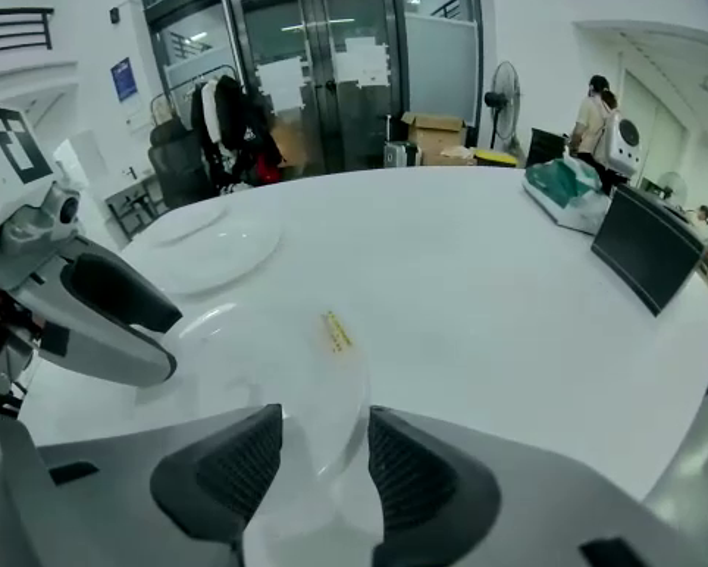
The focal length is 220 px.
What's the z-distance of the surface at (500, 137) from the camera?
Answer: 6.6 ft
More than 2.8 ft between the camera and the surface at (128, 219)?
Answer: Yes
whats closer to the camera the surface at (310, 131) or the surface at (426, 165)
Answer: The surface at (426, 165)
